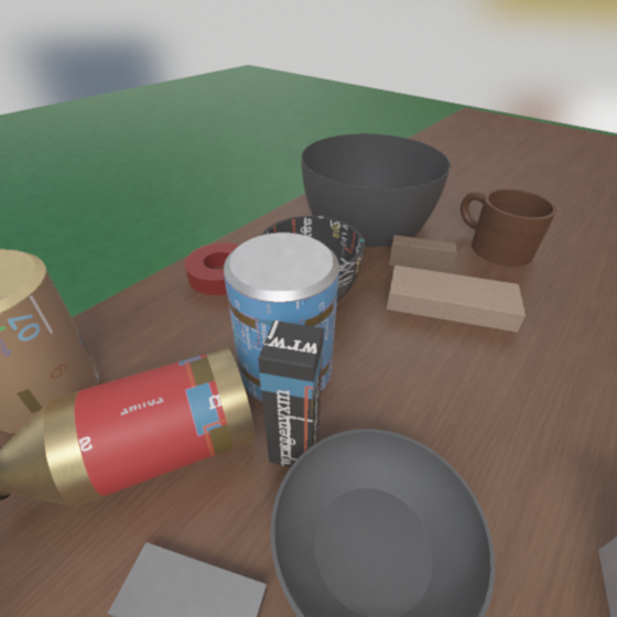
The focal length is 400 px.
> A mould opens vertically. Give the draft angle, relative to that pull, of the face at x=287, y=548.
38 degrees.
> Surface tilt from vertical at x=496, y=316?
1 degree.
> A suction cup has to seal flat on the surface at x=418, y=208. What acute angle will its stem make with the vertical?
81 degrees.
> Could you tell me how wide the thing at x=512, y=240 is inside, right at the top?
66 millimetres.
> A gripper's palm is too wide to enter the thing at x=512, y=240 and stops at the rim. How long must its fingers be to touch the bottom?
57 millimetres.
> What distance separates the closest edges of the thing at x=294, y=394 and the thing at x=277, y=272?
15 millimetres.
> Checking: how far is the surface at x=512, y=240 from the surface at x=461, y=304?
123 millimetres.
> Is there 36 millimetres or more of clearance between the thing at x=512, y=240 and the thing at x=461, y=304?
Yep.
